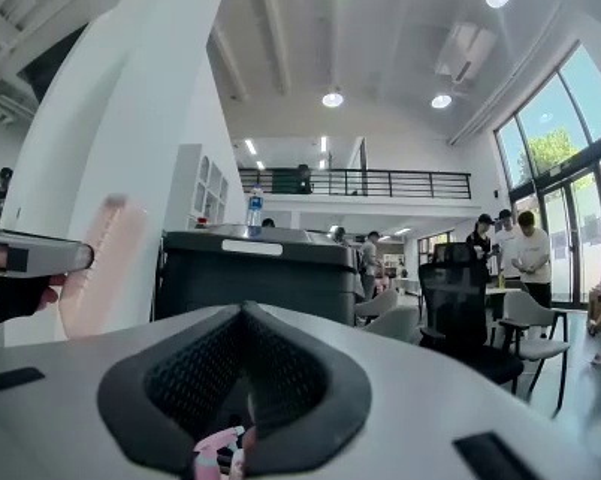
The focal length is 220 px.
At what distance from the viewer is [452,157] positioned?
219.61 inches

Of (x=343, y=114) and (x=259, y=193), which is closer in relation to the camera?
(x=259, y=193)

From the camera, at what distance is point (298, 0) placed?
2.754m

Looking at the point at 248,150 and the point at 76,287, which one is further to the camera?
the point at 248,150

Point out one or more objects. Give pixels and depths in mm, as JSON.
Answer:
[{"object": "pink basket", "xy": [96, 265], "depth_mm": 157}]

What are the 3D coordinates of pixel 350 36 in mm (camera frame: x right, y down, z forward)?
(1231, -3876, 3464)

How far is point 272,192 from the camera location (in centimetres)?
596.0

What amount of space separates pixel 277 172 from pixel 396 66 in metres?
3.899

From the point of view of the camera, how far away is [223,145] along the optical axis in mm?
2428

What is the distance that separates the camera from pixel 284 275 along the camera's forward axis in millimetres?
504

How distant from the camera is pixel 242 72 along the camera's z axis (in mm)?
4375

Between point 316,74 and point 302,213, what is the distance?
3.472 meters

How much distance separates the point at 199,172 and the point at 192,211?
13.28 inches

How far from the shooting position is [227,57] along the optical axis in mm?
3785

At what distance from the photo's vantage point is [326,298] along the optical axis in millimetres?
529

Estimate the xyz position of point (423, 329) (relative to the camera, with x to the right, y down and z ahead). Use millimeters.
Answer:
(728, 533, 1310)

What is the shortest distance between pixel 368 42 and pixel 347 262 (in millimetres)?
5148

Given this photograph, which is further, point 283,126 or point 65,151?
point 283,126
